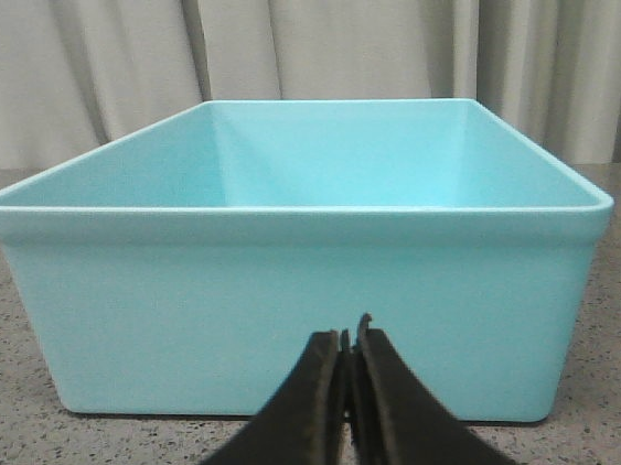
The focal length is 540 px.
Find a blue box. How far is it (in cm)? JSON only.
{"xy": [180, 256], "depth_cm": 20.4}
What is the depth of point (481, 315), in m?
0.204
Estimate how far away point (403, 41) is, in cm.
62.0
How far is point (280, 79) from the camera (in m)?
0.656
